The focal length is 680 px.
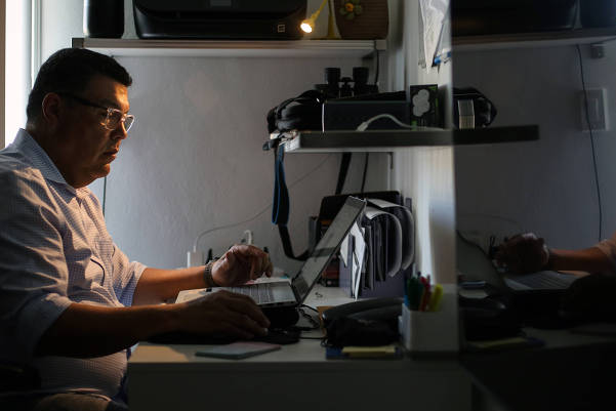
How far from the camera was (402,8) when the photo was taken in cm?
220

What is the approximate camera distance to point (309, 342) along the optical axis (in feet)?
4.51

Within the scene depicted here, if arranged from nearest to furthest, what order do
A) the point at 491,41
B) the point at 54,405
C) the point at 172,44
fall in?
the point at 491,41 → the point at 54,405 → the point at 172,44

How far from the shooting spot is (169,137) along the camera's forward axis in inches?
105

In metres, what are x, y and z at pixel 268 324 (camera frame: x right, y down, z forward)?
(-0.08, 0.25, 1.41)

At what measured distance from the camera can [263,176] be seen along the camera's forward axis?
2664mm

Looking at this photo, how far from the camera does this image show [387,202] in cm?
206

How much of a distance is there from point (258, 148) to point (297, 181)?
0.66ft

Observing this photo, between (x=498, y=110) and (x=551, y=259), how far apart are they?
277 mm

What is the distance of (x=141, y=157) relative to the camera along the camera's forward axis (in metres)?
2.65

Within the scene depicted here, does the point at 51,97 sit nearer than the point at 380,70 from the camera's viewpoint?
Yes

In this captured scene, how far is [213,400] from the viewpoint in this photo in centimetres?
122

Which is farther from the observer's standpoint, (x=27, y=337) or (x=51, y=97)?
(x=51, y=97)

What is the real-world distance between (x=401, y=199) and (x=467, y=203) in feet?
3.16

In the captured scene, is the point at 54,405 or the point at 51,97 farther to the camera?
the point at 51,97

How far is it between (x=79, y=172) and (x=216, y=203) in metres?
0.93

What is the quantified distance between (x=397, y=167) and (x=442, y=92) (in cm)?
87

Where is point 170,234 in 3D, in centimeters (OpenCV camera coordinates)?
(-53, 11, 267)

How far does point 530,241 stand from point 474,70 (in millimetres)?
331

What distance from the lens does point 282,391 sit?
1.22m

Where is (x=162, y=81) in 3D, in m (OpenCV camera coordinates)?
(-0.57, -0.48, 2.65)

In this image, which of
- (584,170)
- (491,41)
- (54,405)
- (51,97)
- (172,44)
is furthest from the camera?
(172,44)

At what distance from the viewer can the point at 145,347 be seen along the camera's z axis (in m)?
1.31
